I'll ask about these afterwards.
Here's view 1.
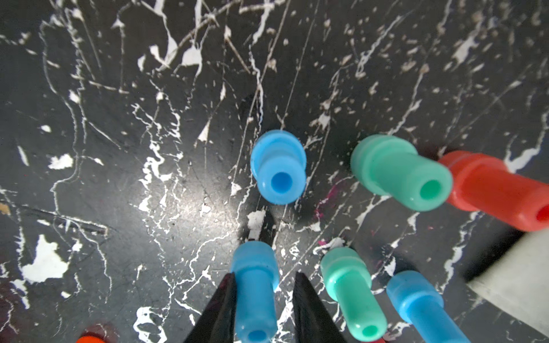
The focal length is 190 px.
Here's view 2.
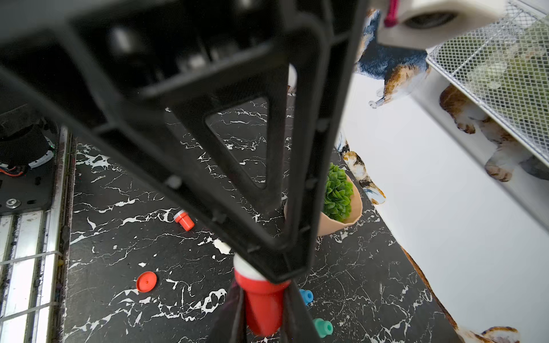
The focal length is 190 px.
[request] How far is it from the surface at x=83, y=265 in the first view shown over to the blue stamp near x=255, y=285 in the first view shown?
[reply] roughly 12.4 cm
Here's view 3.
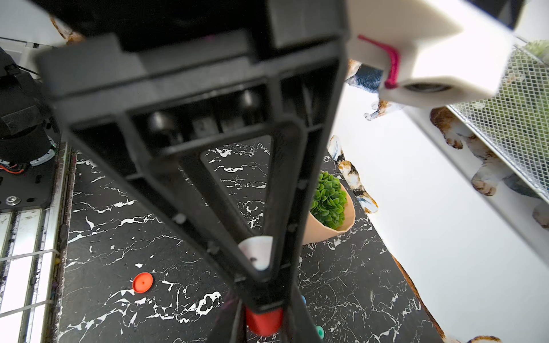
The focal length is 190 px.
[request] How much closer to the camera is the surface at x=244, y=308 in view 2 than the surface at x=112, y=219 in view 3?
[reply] 25.1 cm
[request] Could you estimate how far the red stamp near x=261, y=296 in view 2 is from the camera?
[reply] roughly 7.6 cm
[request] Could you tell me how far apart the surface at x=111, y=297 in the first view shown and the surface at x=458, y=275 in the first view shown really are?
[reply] roughly 24.0 cm
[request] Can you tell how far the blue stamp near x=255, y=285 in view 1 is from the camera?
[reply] roughly 8.9 cm
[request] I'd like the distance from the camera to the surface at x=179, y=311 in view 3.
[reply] roughly 29.5 cm
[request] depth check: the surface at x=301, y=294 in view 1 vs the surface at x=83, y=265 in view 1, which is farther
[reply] the surface at x=83, y=265 in view 1
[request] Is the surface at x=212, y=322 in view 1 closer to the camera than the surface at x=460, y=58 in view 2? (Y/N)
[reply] Y
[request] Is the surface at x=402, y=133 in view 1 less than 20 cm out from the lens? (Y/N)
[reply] Y
